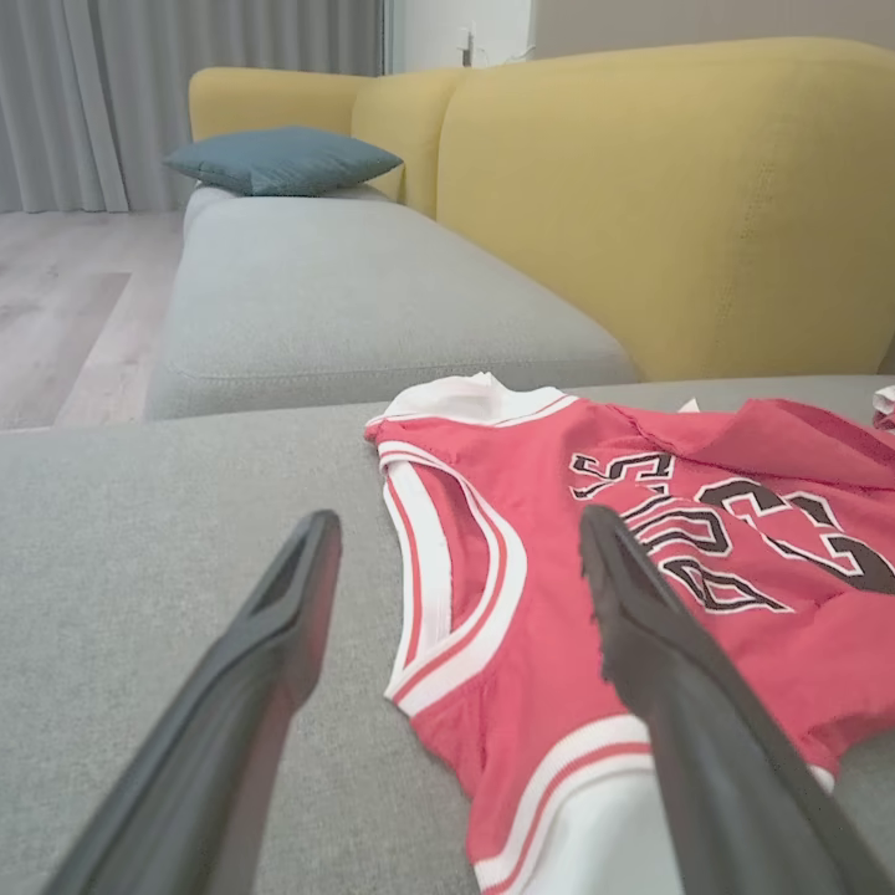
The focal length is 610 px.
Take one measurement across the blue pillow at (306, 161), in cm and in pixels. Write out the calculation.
Real span ≈ 66.6 cm
Opposite edges: (163, 161), (403, 161)
Span in pixels = 403 − 163 = 240 px
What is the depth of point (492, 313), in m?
0.730
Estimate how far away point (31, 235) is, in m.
2.583
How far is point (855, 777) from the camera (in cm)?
21.5
